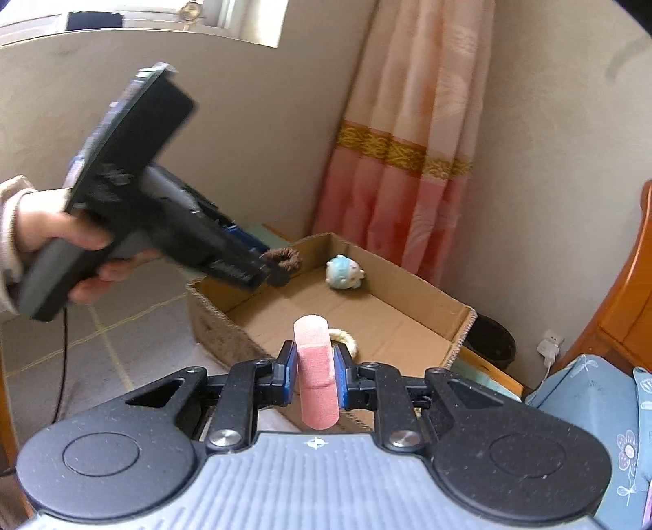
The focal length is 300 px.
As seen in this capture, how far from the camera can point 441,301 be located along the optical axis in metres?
0.39

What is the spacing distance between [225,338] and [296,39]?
54.0 cm

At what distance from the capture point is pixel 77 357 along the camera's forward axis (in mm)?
268

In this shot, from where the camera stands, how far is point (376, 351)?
1.185 feet

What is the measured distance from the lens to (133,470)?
4.1 centimetres

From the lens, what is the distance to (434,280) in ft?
2.85

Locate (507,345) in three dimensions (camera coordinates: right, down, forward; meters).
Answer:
(0.680, 0.230, 0.916)

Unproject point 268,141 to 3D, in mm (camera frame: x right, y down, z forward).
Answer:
(-95, -273, 545)

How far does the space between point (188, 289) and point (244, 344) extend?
0.296 ft

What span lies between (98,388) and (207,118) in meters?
0.41

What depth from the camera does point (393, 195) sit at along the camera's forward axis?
677 millimetres

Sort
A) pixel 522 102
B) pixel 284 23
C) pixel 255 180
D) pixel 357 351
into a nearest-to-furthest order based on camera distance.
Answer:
pixel 357 351 → pixel 284 23 → pixel 255 180 → pixel 522 102

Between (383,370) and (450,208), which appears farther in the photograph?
(450,208)

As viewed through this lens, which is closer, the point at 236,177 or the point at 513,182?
the point at 236,177

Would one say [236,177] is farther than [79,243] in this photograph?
Yes

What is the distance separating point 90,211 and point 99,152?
30 mm

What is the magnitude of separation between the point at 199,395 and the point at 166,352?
0.28 meters

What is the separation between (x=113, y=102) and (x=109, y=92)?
0.68 inches

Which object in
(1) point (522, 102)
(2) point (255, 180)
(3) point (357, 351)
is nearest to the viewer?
(3) point (357, 351)

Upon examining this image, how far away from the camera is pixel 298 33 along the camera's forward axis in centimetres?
43.2

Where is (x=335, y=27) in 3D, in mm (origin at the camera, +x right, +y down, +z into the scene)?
(40, -550, 486)

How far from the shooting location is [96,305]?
0.34 m

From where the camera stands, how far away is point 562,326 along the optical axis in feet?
2.75
